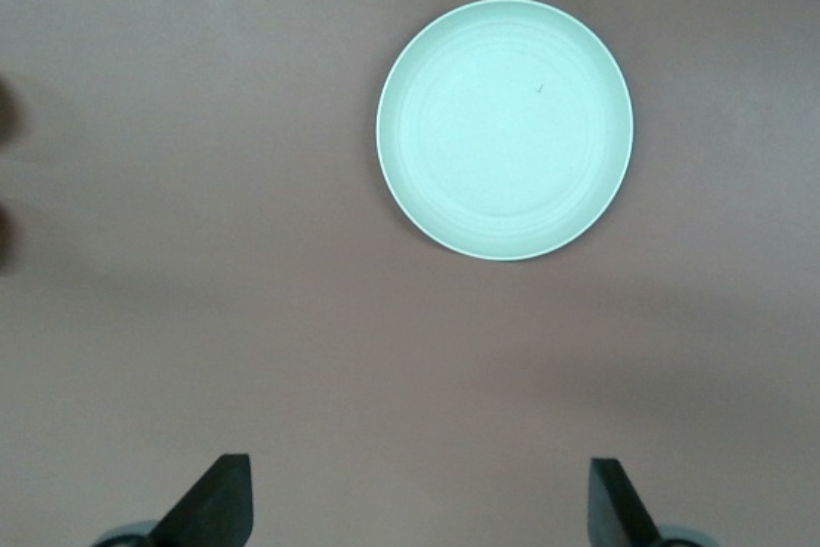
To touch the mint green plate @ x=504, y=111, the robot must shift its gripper five centimetres to the right, fifteen centimetres up and thirty-seven centimetres forward.
